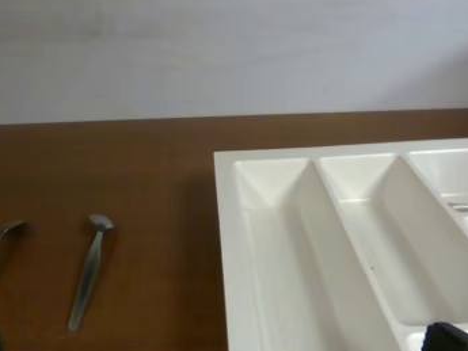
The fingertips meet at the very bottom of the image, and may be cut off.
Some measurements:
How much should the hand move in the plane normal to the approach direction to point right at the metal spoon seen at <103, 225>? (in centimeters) Move 10 cm to the left and 14 cm down.
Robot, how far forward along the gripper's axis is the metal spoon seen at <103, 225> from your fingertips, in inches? Around 11 in forward.
